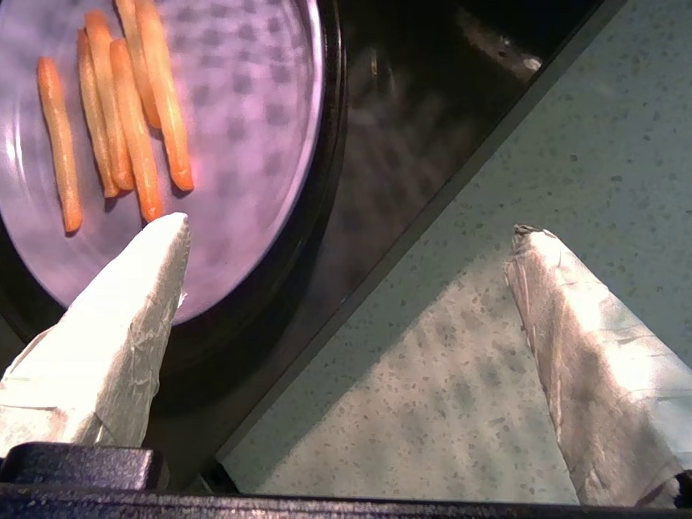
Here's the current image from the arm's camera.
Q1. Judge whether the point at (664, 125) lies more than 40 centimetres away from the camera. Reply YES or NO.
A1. NO

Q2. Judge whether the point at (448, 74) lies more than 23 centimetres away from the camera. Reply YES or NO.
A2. NO

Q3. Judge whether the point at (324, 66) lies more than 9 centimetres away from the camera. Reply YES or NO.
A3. YES

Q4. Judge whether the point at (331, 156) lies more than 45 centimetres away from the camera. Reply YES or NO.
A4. NO

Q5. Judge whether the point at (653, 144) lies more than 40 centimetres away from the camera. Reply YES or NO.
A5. NO

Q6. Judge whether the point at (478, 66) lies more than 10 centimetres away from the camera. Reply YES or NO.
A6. YES

